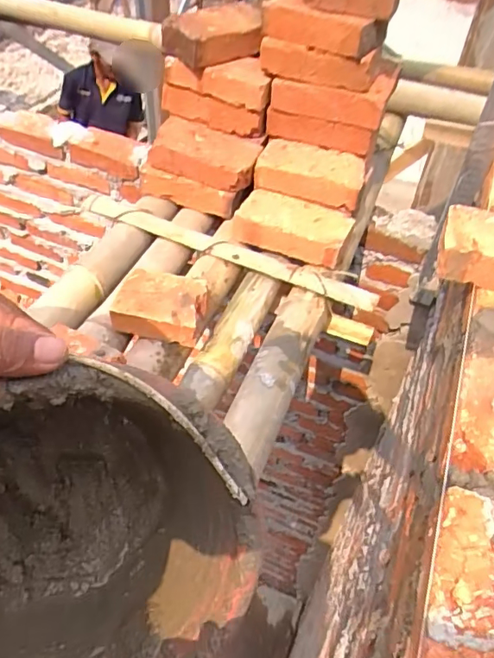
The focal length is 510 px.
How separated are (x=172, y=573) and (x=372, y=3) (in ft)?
2.258

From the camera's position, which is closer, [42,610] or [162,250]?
[42,610]

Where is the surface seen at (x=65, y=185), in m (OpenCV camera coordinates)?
(-0.397, -0.314, 1.124)

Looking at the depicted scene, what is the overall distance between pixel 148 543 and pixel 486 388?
31.8 cm

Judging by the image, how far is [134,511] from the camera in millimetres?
451

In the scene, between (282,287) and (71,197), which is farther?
(71,197)

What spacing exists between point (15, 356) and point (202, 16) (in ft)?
2.210

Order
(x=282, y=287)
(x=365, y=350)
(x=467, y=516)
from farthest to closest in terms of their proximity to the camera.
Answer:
(x=365, y=350) > (x=282, y=287) > (x=467, y=516)

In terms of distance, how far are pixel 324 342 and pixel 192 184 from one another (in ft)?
1.668

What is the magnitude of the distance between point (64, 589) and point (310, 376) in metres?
0.889

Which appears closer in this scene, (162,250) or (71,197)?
(162,250)

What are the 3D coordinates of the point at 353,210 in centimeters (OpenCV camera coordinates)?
(15.3, -17.0, 73.9)

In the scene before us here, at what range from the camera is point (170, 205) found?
81.1 centimetres

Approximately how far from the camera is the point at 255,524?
13.64 inches

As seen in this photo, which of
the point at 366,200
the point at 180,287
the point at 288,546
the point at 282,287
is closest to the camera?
the point at 180,287

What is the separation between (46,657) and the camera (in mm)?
374

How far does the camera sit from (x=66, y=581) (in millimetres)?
421

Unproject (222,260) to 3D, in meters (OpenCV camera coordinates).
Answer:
(-0.035, -0.097, 0.727)

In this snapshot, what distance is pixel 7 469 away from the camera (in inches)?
15.59

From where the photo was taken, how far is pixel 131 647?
1.214 feet

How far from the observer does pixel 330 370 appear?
120.8 cm

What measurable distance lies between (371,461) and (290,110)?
0.925 m

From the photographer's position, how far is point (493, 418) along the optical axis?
0.424 meters
